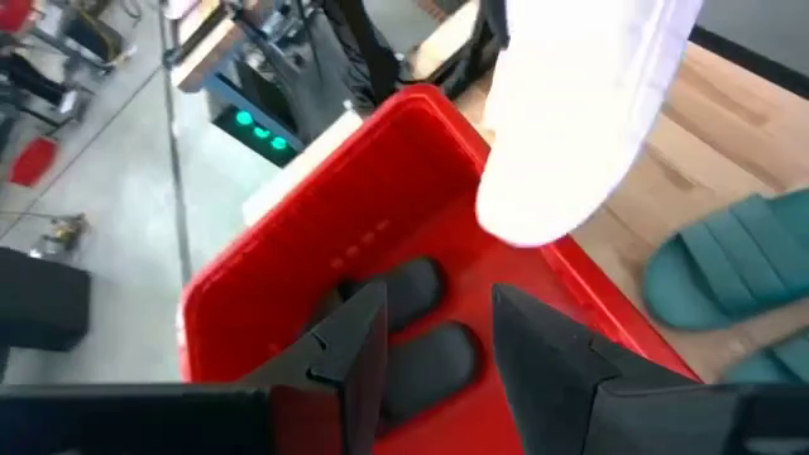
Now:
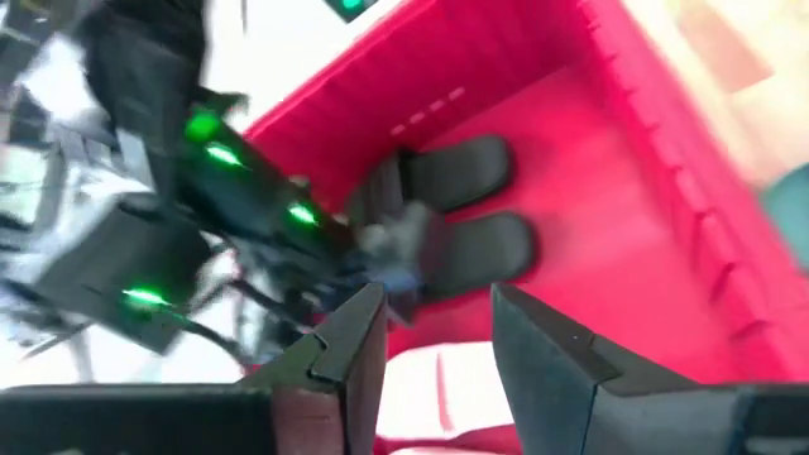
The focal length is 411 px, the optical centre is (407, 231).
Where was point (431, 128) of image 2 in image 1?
[365, 259]
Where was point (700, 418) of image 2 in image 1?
on the gripper
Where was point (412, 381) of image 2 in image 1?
out of view
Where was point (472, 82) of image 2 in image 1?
[394, 213]
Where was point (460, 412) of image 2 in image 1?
out of view
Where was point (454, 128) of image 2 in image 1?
[385, 255]
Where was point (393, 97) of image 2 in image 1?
[325, 240]
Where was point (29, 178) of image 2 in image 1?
out of view
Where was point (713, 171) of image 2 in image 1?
[582, 272]
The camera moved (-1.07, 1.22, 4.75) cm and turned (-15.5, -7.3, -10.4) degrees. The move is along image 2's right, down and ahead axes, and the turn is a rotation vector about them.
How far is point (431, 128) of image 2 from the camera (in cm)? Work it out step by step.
In image 1: (365, 259)
Lens distortion: small
With the camera's turn undone = (365, 259) rotated by (15.5, 7.3, 10.4) degrees = (423, 144)
Disparity in y = 144 - 128 = 16 px
Pixels from centre = 144 - 231 = -87 px
Depth = (focal length * move down - pixels from centre * move ahead) / disparity = (411 * 1.22 - (-87) * 4.75) / 16 = (501.42 - (-413.25)) / 16 = 914.67 / 16 = 57.2 cm
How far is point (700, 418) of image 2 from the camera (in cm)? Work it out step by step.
In image 1: it moves with the camera, so can't triangulate
Depth by eye ~ 4.1 cm
